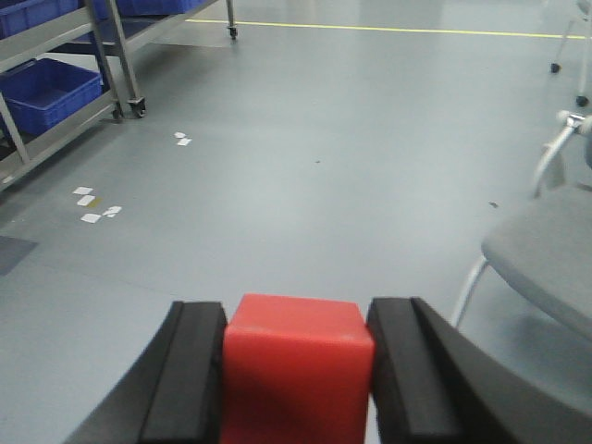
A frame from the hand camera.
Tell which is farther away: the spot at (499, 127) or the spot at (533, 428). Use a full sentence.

Comparing the spot at (499, 127) with the spot at (533, 428), the object at greater depth is the spot at (499, 127).

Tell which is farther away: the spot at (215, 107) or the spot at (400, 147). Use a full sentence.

Comparing the spot at (215, 107) with the spot at (400, 147), the object at greater depth is the spot at (215, 107).

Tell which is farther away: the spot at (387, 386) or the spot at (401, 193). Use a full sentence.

Comparing the spot at (387, 386) with the spot at (401, 193), the object at greater depth is the spot at (401, 193).

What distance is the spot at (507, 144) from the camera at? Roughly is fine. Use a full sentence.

Relative to the camera, the spot at (507, 144) sits at a depth of 2.0 meters.

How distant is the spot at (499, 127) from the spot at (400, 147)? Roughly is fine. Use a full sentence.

Between the spot at (400, 147) and the spot at (499, 127), the distance is 0.5 meters.

